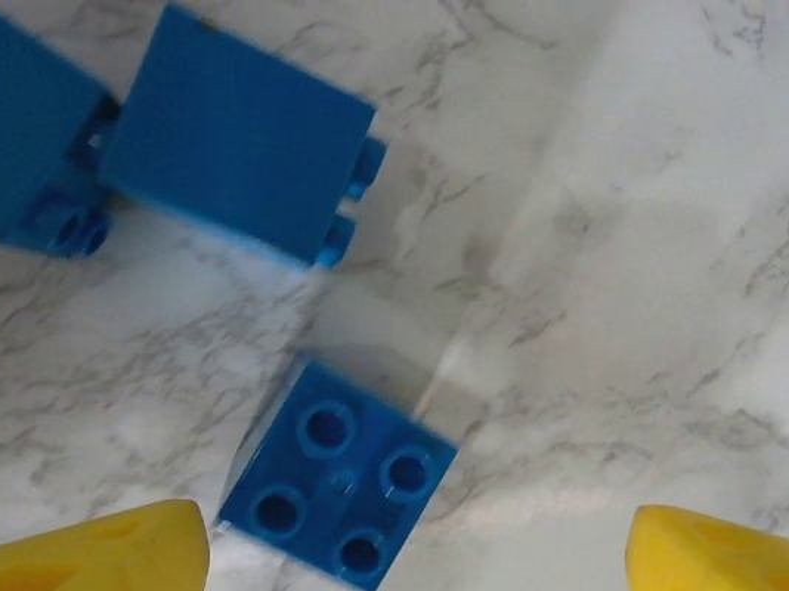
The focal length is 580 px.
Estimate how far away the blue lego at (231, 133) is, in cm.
9.9
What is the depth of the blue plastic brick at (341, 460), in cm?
10.0
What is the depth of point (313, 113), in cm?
10.1
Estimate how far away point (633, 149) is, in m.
0.149
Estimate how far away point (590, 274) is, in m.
0.149
